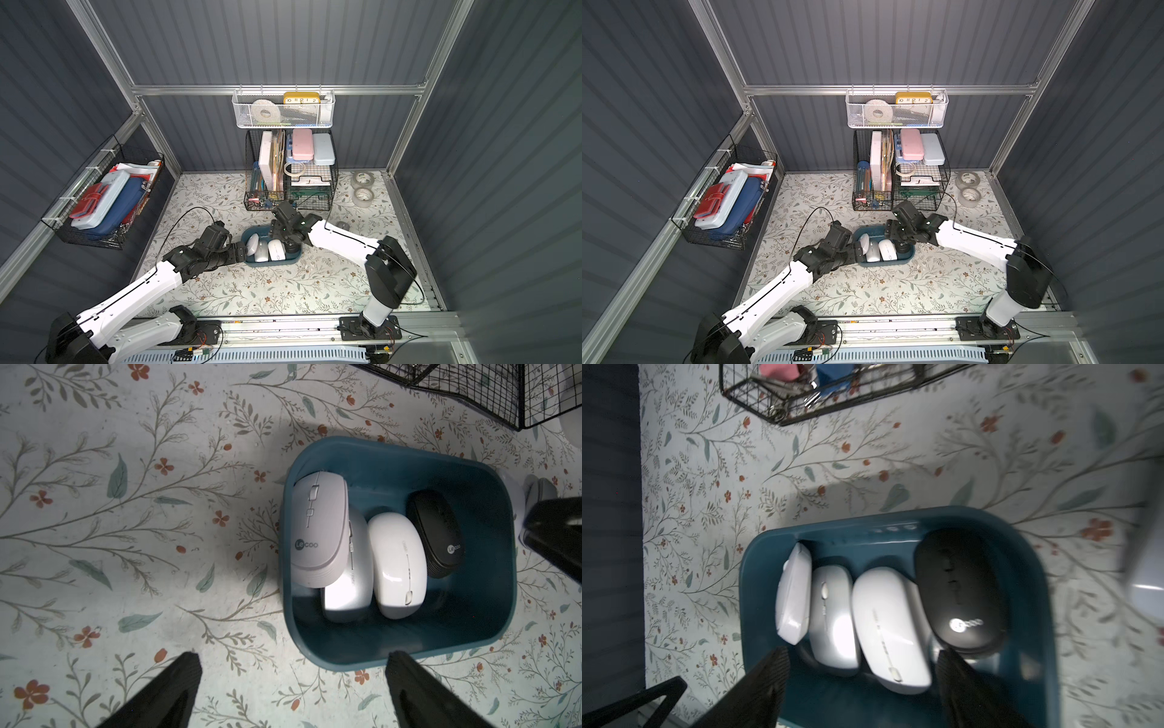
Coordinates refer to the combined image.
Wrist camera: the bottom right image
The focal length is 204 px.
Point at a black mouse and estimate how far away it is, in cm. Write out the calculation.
Position in the image: (959, 594)
Edge pixels: (923, 607), (996, 579)
Apparent size = √((996 - 923)² + (607 - 579)²) = 78 px
Real size ≈ 5.9 cm
Depth = focal length × real size / apparent size = 204 × 5.9 / 78 = 15.4 cm
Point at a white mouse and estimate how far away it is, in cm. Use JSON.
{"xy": [889, 629], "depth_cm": 17.7}
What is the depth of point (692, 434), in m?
0.348
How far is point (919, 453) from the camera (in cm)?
19.8
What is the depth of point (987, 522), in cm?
12.0
